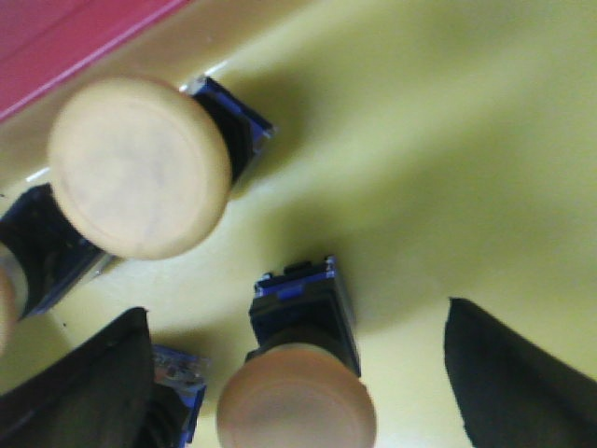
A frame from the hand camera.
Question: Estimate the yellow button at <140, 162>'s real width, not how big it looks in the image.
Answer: About 3.8 centimetres

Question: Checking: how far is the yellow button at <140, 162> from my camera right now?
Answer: About 9.7 centimetres

